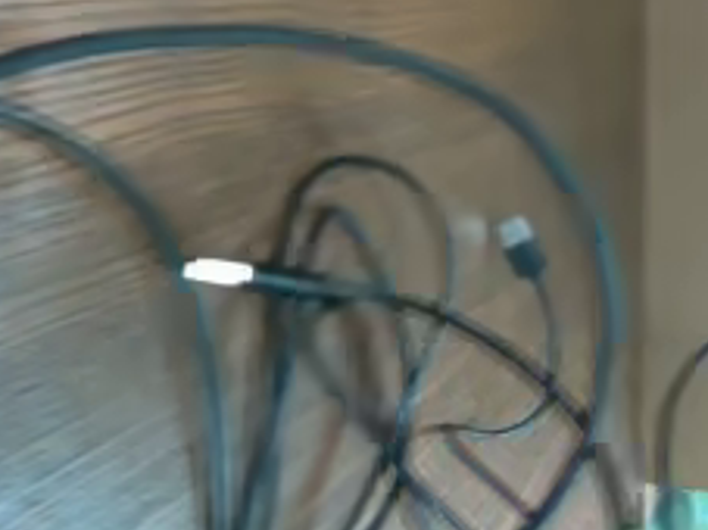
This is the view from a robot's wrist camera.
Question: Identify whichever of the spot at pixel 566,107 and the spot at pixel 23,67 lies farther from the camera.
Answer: The spot at pixel 566,107

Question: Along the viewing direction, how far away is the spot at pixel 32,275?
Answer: 204 mm

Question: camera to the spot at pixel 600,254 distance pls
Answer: 638 mm

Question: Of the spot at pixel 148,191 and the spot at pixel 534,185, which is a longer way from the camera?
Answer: The spot at pixel 534,185

